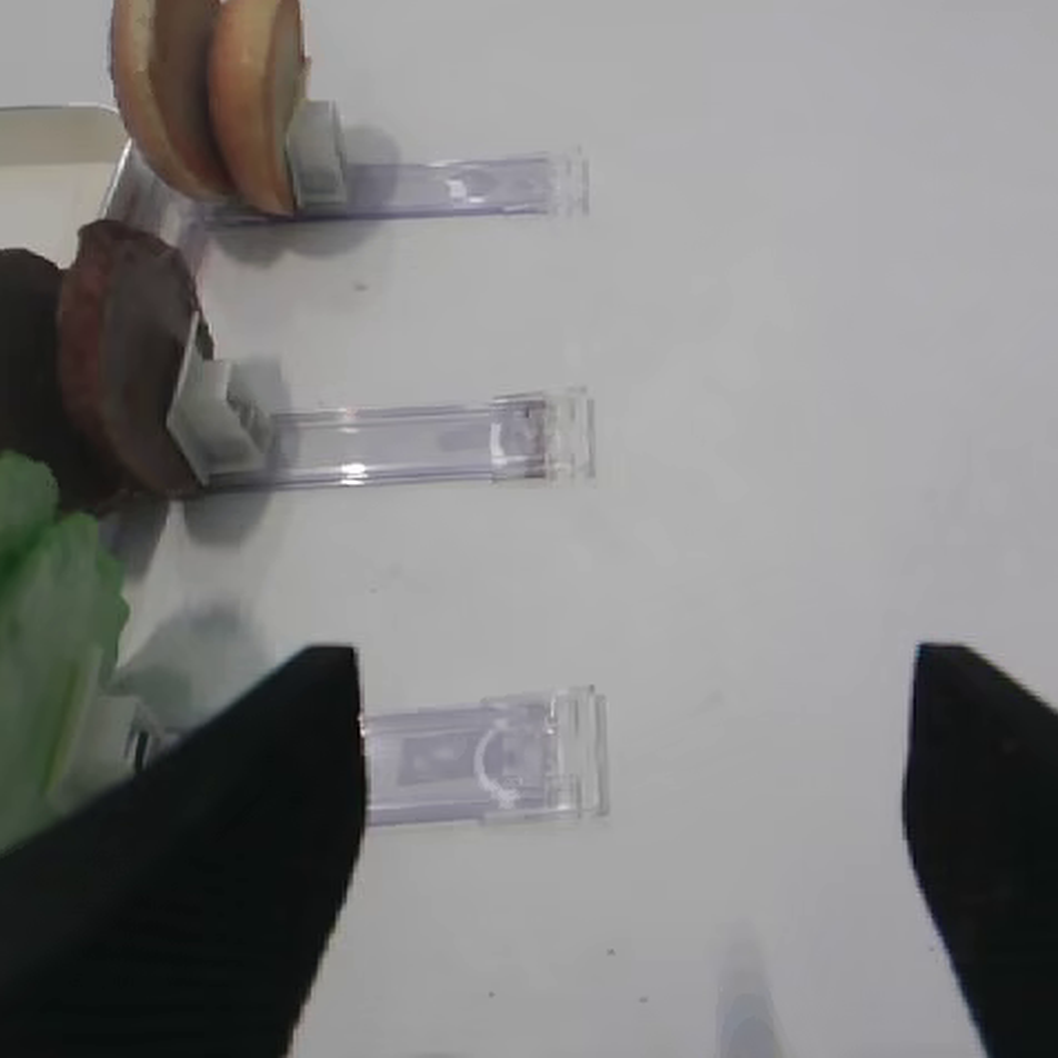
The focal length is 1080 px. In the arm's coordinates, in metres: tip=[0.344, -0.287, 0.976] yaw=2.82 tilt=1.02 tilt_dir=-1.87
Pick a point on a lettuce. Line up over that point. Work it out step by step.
Lettuce: pixel (10, 636)
Spot straight below the gripper: (660, 1048)
Error right in the image ≈ -0.147 m
Error up in the image ≈ 0.070 m
Image right, in the arm's axes = (cos(yaw), sin(yaw)) = (cos(2.82), sin(2.82)) = (-0.949, 0.316)
Image up, in the arm's axes = (-sin(yaw), cos(yaw)) = (-0.316, -0.949)
Move = error right * image right + error up * image up = -0.147 * (-0.949, 0.316) + 0.070 * (-0.316, -0.949) = (0.117, -0.113) m
New position = tip + move = (0.344, -0.287) + (0.117, -0.113) = (0.461, -0.400) m
Distance to move = sqrt(0.117^2 + (-0.113)^2) = 0.163 m
Lined up before moving (within 0.02 m)? 0.163 >= 0.02, so no
